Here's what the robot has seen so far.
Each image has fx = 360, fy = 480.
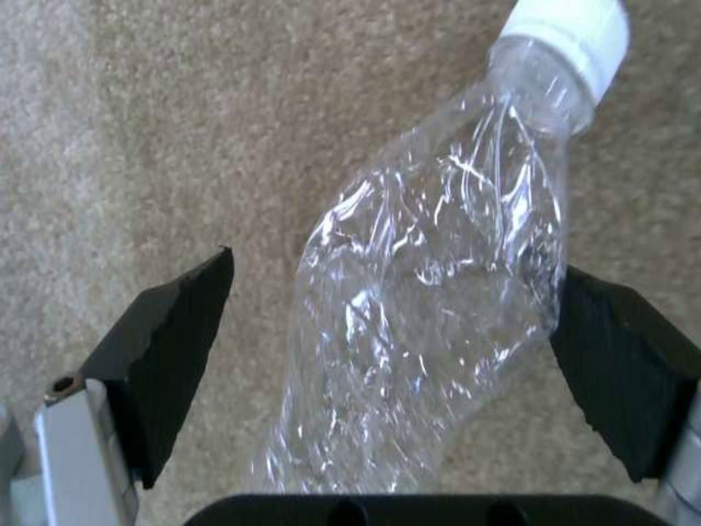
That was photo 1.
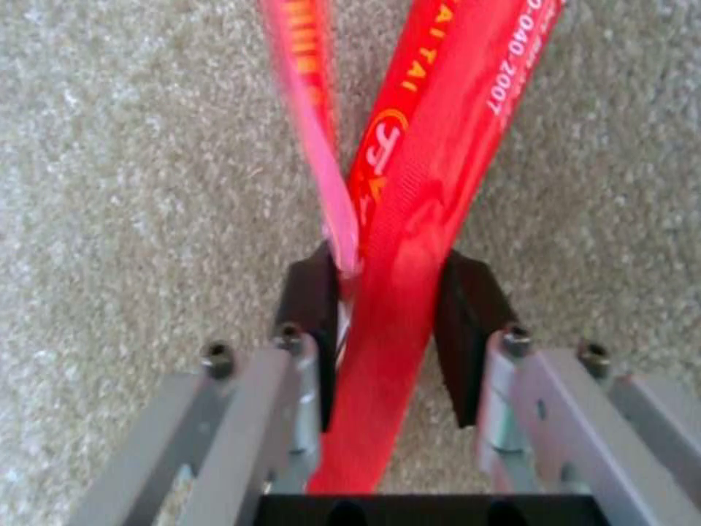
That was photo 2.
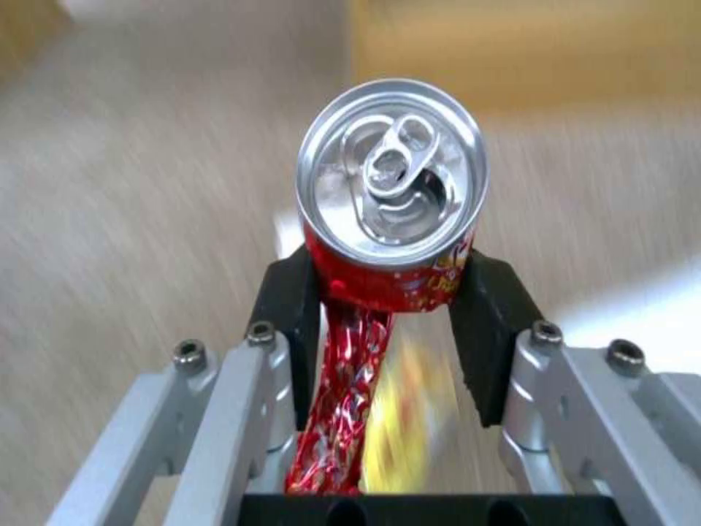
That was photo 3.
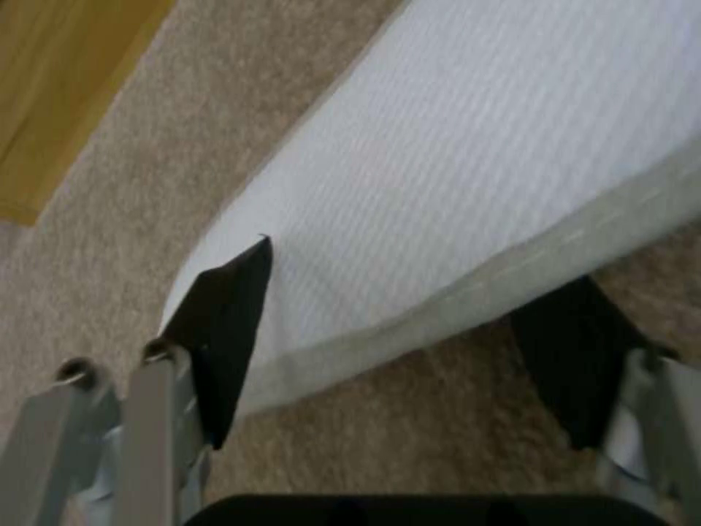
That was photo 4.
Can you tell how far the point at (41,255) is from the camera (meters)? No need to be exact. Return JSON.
{"answer_m": 0.32}

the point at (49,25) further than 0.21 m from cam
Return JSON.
{"answer": true}

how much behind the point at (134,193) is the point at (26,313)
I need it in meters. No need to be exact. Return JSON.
{"answer_m": 0.05}

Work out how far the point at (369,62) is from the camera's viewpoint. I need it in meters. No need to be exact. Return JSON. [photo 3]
{"answer_m": 0.47}

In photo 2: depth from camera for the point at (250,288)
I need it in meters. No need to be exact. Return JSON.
{"answer_m": 0.15}

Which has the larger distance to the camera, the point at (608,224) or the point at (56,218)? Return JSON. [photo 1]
{"answer": "point at (56,218)"}

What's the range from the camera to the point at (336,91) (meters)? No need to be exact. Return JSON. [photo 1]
{"answer_m": 0.15}

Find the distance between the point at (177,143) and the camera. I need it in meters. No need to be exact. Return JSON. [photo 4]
{"answer_m": 0.24}

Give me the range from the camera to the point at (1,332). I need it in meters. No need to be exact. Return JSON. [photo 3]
{"answer_m": 0.37}

